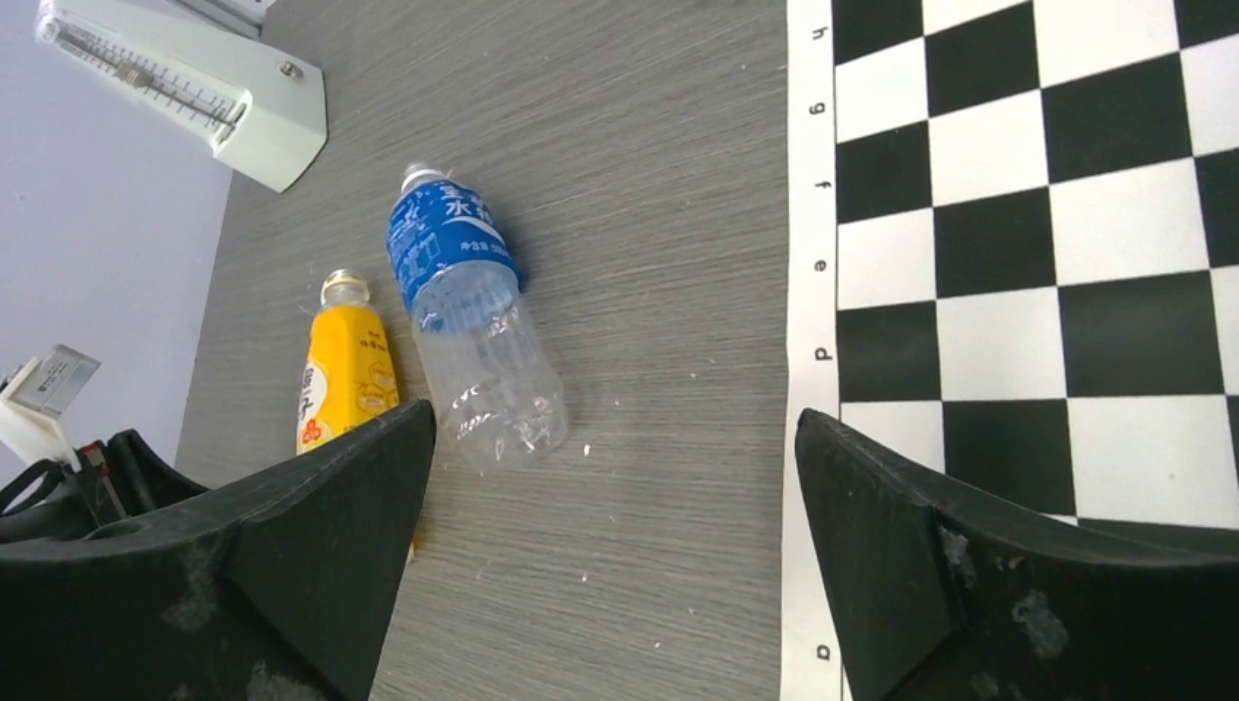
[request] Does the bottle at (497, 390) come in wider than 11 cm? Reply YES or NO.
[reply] NO
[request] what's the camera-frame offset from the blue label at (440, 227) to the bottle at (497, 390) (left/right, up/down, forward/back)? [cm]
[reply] 4 cm to the right, 9 cm down, 5 cm back
